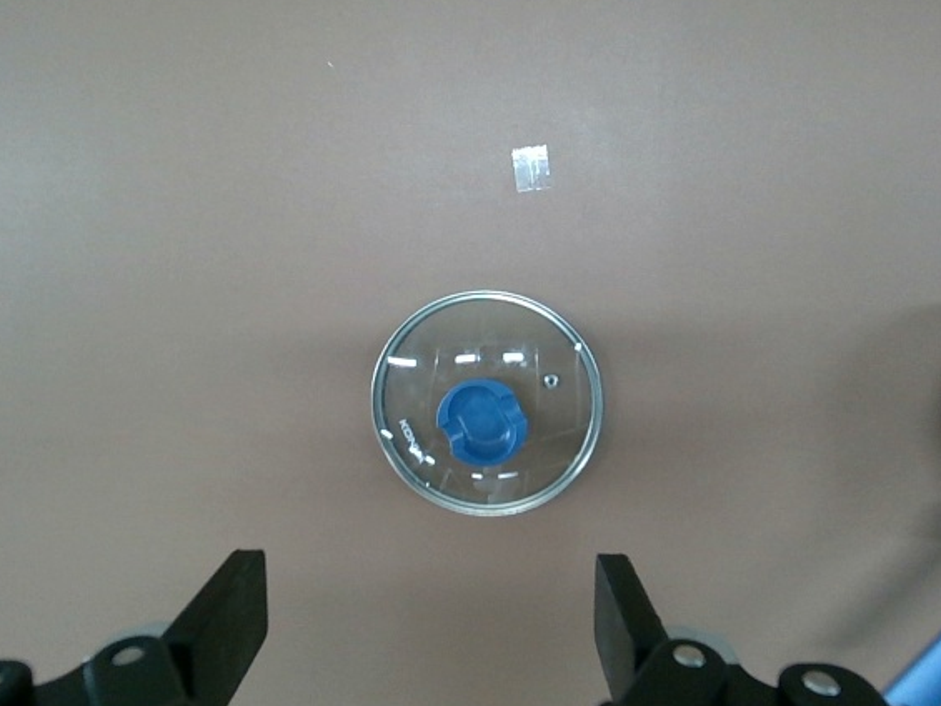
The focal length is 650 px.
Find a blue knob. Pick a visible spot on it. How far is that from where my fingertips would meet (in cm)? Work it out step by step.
Where the fingertips would meet: pixel (432, 572), depth ≈ 16.4 cm
Blue knob: pixel (480, 420), depth ≈ 43.0 cm
Forward = object depth - fingertip depth = 43.0 - 16.4 = 26.6 cm
Right of the fingertips ≈ 1.5 cm
Down from the fingertips ≈ -0.1 cm
Distance = sqrt(forward^2 + right^2 + down^2) = sqrt(26.6^2 + 1.5^2 + (-0.1)^2) = 26.6 cm
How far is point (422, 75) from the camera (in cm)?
44.5
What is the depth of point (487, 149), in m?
0.450
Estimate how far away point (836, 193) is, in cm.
43.7
